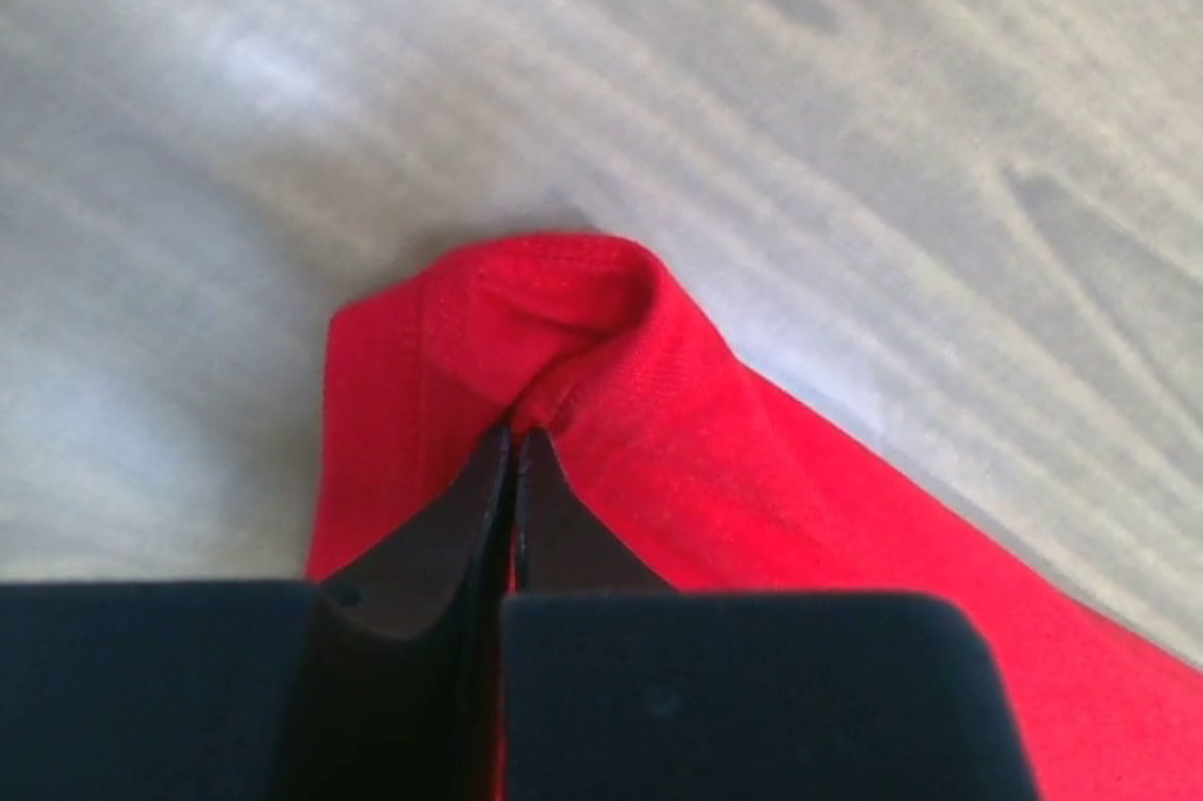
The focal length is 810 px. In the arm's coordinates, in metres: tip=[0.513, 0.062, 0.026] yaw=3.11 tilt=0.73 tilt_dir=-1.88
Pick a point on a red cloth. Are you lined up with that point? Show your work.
Red cloth: pixel (573, 336)
Spot straight below the gripper: (508, 438)
Offset right in the picture ≈ 0.012 m
Offset up in the picture ≈ 0.019 m
Picture right, in the arm's axes = (cos(yaw), sin(yaw)) = (cos(3.11), sin(3.11)) = (-1.000, 0.032)
Picture up, in the arm's axes = (-sin(yaw), cos(yaw)) = (-0.032, -1.000)
Move = offset right * picture right + offset up * picture up = 0.012 * (-1.000, 0.032) + 0.019 * (-0.032, -1.000) = (-0.013, -0.019) m
Goal = tip + move = (0.513, 0.062) + (-0.013, -0.019) = (0.500, 0.043) m
Distance to move = sqrt((-0.013)^2 + (-0.019)^2) = 0.023 m
Lined up (within 0.02 m)? 0.023 >= 0.02, so no
